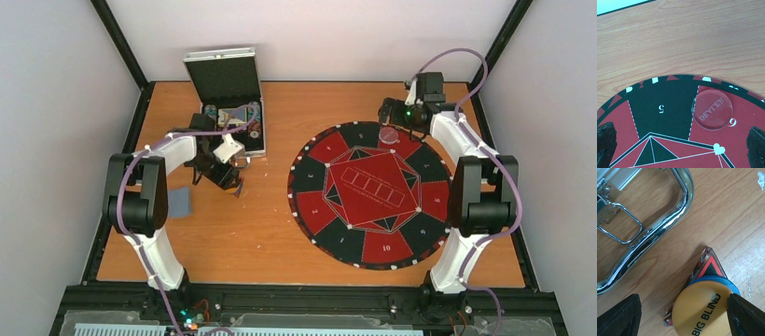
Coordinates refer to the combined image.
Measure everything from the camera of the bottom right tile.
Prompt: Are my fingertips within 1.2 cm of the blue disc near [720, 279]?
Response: No

